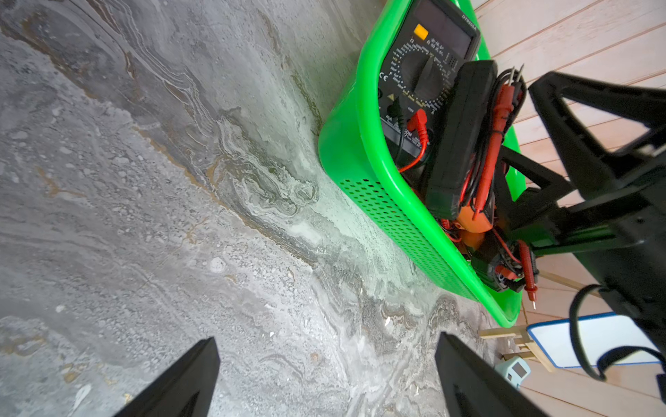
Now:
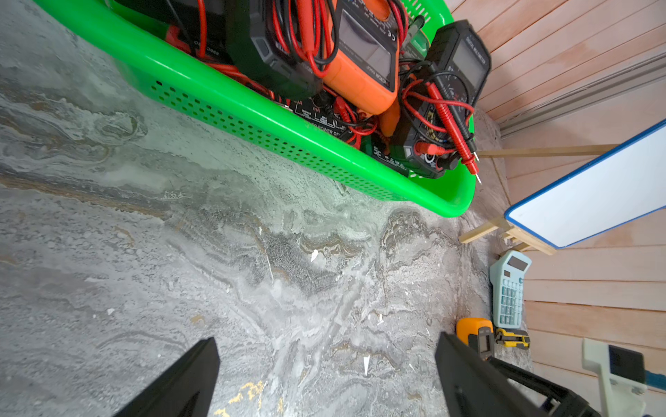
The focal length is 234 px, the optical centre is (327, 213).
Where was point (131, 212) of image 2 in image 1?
[298, 259]
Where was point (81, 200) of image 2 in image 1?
[276, 243]
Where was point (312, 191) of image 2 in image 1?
[395, 267]
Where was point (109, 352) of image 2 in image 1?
[264, 367]
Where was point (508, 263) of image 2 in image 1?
[512, 367]
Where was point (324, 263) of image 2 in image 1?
[392, 330]
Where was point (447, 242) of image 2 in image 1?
[470, 333]
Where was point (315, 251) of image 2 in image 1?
[388, 318]
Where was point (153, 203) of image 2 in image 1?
[310, 255]
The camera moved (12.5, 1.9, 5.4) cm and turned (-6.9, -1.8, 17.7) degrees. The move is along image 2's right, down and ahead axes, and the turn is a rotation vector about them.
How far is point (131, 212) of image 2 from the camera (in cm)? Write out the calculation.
In image 1: (298, 259)
Lens distortion: small
Corrected for the turn = (298, 259) rotated by (6.9, 1.8, -17.7) degrees = (317, 236)
Disparity in x = 317 - 131 = 186 px
Pixels from centre = 317 - 327 = -10 px
Depth = (focal length * move right - pixels from centre * move ahead) / disparity = (234 * 12.5 - (-10) * 5.4) / 186 = (2925 - (-54)) / 186 = 2979 / 186 = 16.0 cm
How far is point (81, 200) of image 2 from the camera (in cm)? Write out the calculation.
In image 1: (276, 243)
Lens distortion: small
Corrected for the turn = (276, 243) rotated by (6.9, 1.8, -17.7) degrees = (291, 228)
Disparity in x = 291 - 81 = 210 px
Pixels from centre = 291 - 327 = -36 px
Depth = (focal length * move right - pixels from centre * move ahead) / disparity = (234 * 12.5 - (-36) * 5.4) / 210 = (2925 - (-194.4)) / 210 = 3119.4 / 210 = 14.9 cm
